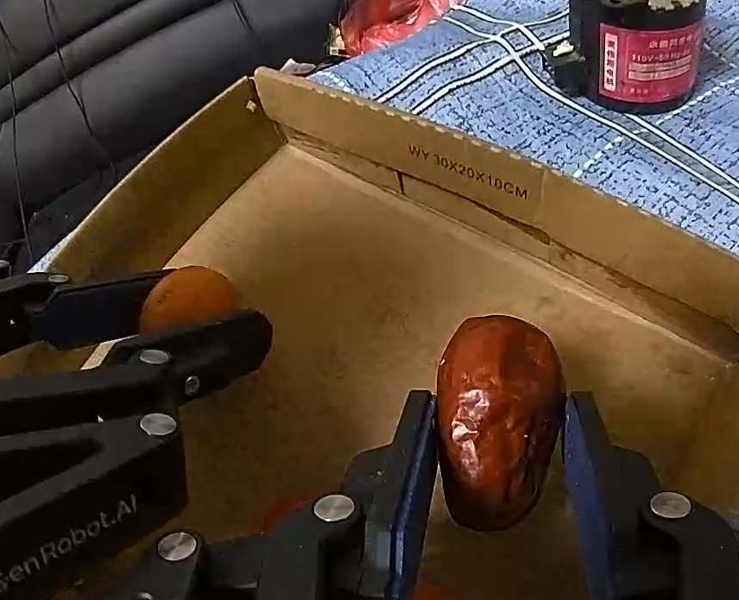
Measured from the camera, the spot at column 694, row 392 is 12.5 cm away.
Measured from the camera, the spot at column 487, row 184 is 14.9 cm away.
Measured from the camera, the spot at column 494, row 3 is 23.9 cm away.
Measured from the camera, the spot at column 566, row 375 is 13.9 cm away.
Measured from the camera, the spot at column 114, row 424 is 8.6 cm away.
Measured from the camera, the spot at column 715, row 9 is 19.8 cm away.
